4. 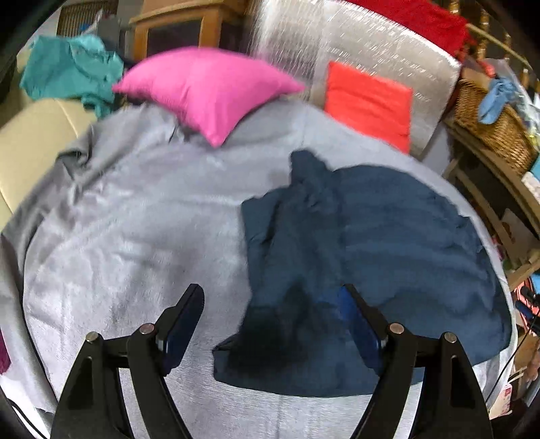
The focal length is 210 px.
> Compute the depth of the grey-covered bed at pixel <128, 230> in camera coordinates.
roughly 23.5 centimetres
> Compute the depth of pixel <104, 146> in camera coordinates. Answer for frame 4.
roughly 32.0 centimetres
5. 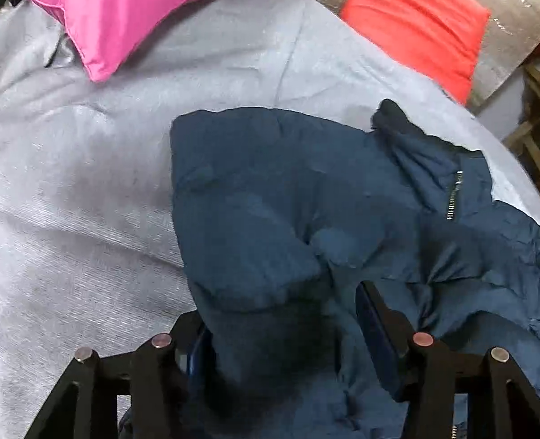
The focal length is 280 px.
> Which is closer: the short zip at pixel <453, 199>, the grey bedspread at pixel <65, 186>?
the grey bedspread
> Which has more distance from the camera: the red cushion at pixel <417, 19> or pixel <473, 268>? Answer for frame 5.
the red cushion at pixel <417, 19>
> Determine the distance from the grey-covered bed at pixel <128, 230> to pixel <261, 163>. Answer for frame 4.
roughly 26.1 centimetres
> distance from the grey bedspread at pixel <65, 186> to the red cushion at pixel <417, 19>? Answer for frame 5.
roughly 70.7 centimetres
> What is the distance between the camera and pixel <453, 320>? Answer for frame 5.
roughly 12.8 centimetres
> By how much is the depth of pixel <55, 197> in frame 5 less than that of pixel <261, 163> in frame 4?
22.5 centimetres
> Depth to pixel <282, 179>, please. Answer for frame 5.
roughly 17.9 centimetres
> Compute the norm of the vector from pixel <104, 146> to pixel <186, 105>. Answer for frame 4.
roughly 21.1 centimetres
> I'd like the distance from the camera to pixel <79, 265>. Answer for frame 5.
roughly 14.0 centimetres
